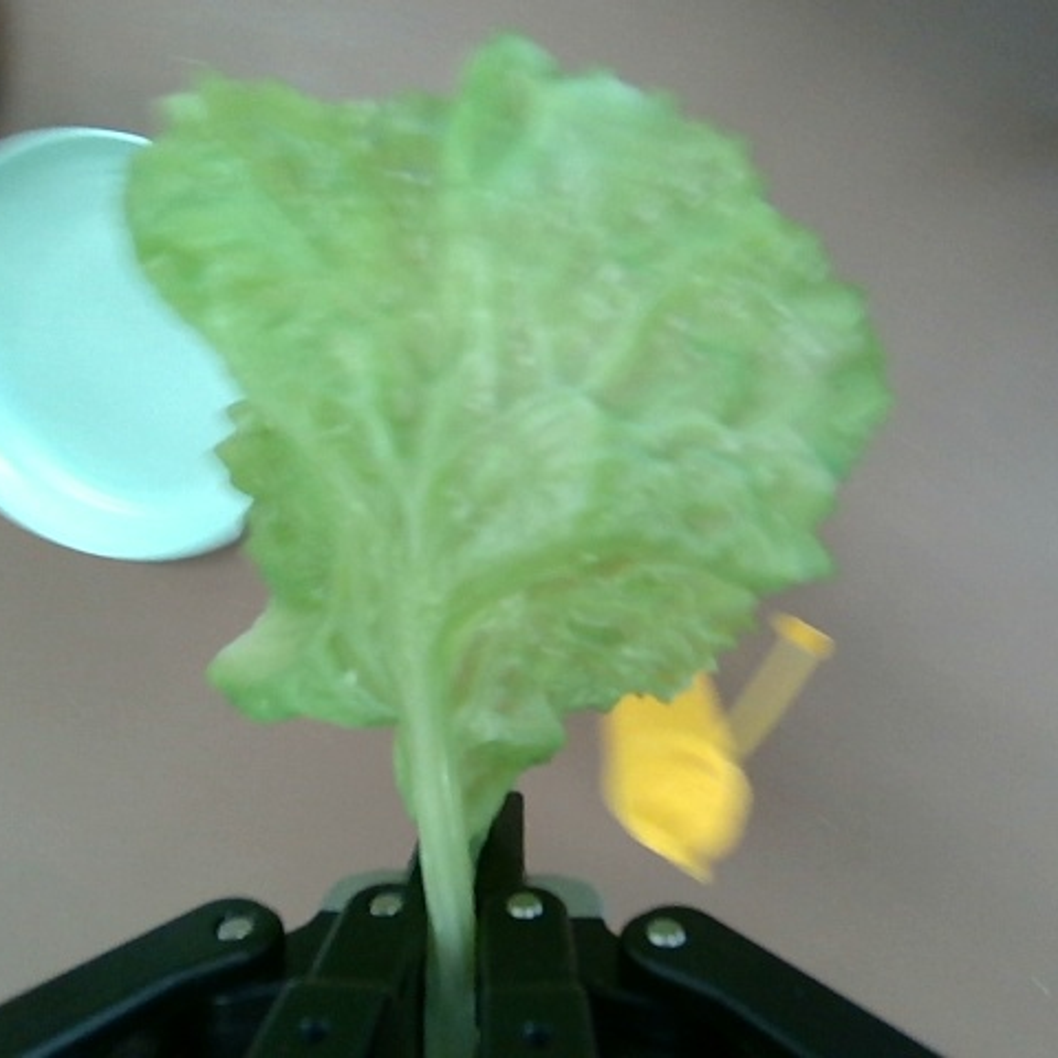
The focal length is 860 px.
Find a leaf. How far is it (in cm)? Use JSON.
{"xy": [514, 422], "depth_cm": 19.0}
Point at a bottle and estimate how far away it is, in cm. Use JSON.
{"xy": [677, 772], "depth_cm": 31.0}
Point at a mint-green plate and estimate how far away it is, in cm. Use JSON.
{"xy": [29, 375], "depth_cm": 42.4}
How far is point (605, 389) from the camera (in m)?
0.194
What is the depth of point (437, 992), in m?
0.121
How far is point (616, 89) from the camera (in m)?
0.205
